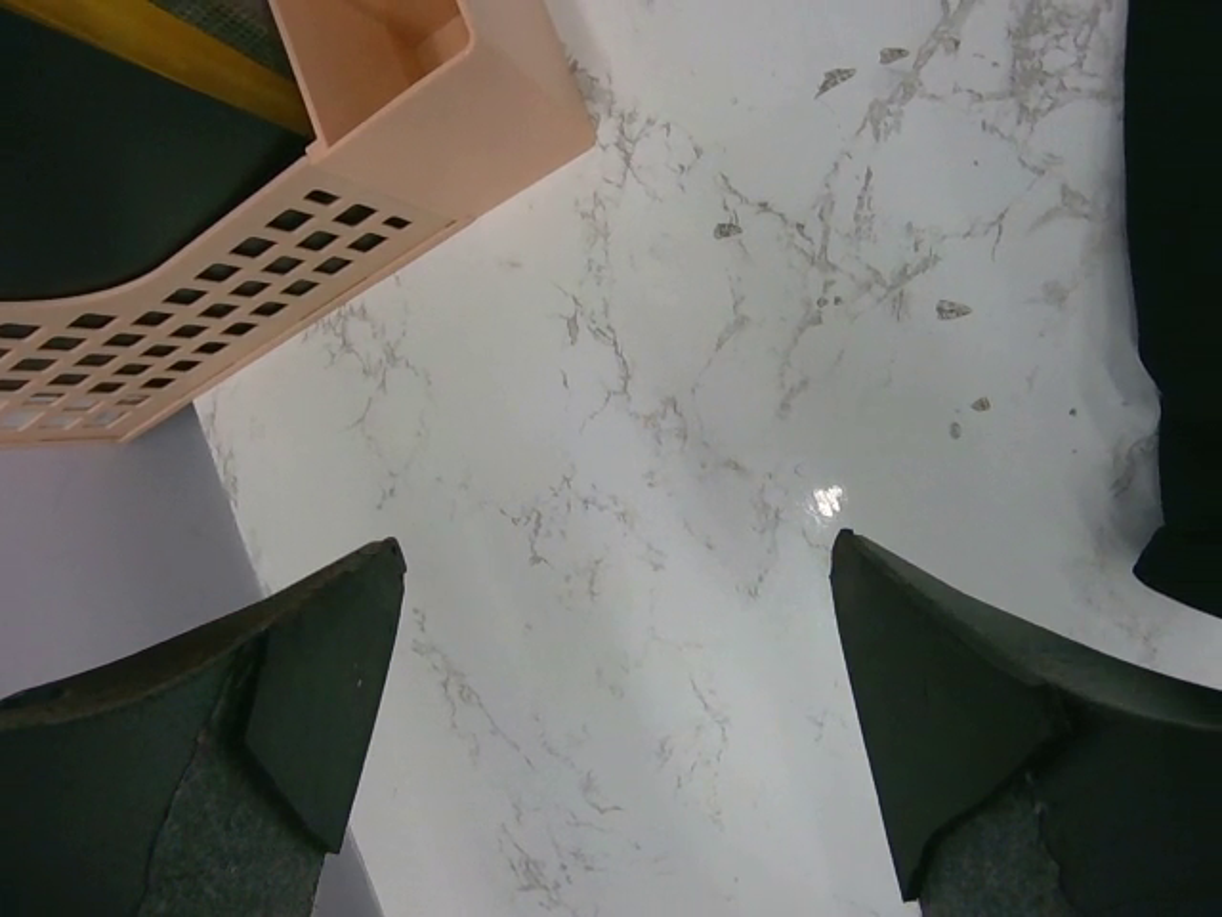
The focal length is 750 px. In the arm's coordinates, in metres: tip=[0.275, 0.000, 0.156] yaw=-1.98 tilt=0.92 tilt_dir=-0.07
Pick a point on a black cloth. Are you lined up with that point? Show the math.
Black cloth: pixel (1173, 62)
Where the gripper would land if lowered straight down: (774, 499)
Gap right in the image ≈ 0.121 m
Gap up in the image ≈ 0.133 m
Image right, in the arm's axes = (cos(yaw), sin(yaw)) = (cos(-1.98), sin(-1.98)) = (-0.398, -0.917)
Image up, in the arm's axes = (-sin(yaw), cos(yaw)) = (0.917, -0.398)
Move = gap right * image right + gap up * image up = 0.121 * (-0.398, -0.917) + 0.133 * (0.917, -0.398) = (0.074, -0.164) m
New position = tip + move = (0.275, 0.000) + (0.074, -0.164) = (0.349, -0.164) m
Distance to move = sqrt(0.074^2 + (-0.164)^2) = 0.180 m
Lined up (within 0.02 m)? 0.180 >= 0.02, so no
